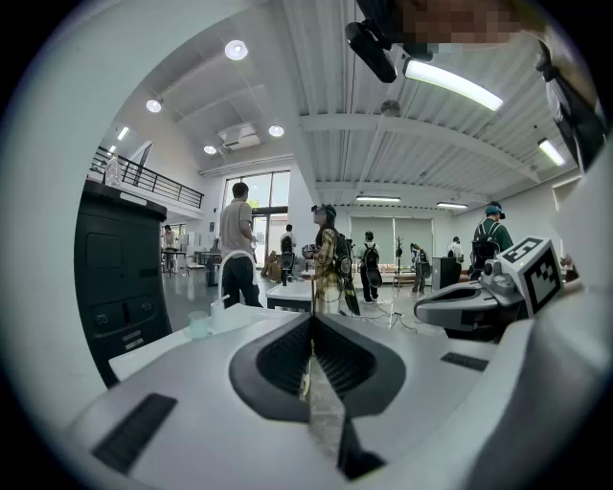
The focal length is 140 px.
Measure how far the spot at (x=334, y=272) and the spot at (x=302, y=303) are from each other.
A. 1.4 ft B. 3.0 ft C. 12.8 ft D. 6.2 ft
A
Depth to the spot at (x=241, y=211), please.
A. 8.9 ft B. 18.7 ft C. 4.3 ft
C
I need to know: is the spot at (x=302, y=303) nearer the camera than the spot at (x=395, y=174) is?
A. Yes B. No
A
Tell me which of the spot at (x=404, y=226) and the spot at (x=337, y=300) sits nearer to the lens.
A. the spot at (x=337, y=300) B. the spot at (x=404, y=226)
A
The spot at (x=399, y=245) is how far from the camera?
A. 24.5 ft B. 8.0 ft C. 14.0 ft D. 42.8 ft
C
